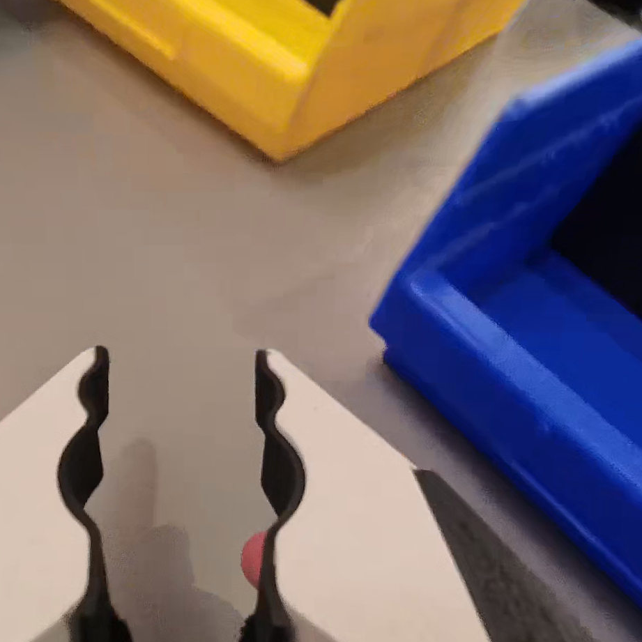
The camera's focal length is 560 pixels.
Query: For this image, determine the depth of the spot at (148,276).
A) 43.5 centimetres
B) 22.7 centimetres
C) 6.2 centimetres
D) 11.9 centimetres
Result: B) 22.7 centimetres
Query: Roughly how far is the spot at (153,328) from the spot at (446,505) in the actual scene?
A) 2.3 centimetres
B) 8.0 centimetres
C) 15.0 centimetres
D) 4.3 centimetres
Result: C) 15.0 centimetres
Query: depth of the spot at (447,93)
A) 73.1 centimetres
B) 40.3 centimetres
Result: B) 40.3 centimetres
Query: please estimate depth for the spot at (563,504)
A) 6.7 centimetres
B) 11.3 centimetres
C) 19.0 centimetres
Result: C) 19.0 centimetres
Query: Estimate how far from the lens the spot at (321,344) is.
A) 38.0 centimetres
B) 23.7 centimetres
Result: B) 23.7 centimetres
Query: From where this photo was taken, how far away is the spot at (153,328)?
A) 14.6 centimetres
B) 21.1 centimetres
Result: B) 21.1 centimetres
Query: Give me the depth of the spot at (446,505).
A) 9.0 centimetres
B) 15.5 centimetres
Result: A) 9.0 centimetres
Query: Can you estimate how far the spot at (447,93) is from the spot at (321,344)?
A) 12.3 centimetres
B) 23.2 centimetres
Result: B) 23.2 centimetres
